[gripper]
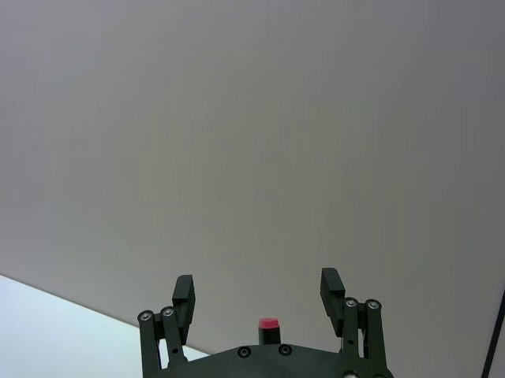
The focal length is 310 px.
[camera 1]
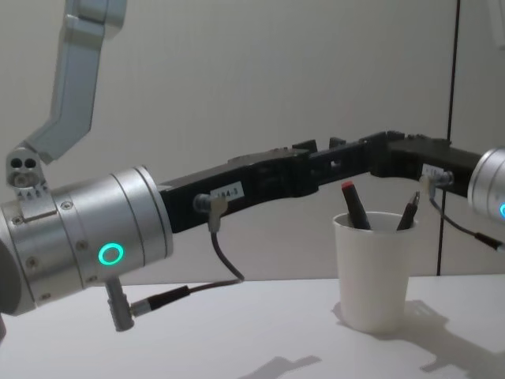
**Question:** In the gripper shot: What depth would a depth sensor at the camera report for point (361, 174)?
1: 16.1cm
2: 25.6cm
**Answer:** 2

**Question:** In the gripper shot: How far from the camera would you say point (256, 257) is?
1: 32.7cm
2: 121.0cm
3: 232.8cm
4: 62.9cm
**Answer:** 1

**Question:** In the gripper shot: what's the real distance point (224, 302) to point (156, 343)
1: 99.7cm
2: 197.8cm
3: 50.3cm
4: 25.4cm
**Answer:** 4

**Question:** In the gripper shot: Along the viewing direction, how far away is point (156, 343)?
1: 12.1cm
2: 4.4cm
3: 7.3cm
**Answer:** 1

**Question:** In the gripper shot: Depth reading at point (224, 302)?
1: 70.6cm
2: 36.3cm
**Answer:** 2

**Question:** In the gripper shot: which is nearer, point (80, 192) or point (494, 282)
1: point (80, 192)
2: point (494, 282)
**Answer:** 2

